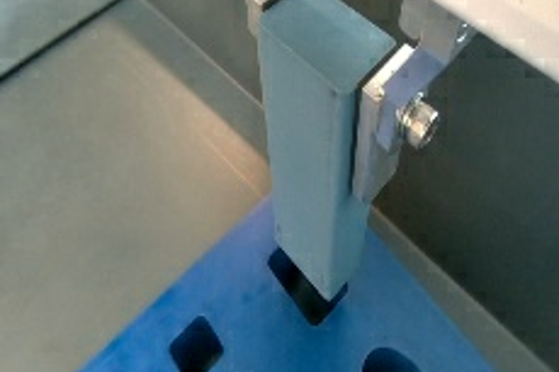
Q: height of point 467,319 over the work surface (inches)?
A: 0.0
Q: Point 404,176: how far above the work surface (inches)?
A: 1.3
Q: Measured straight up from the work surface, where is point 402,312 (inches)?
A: 1.9
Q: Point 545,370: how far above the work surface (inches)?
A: 0.0
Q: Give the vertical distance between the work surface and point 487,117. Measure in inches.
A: 3.4
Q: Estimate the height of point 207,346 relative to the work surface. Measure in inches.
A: 0.8
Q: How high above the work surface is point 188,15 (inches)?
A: 0.7
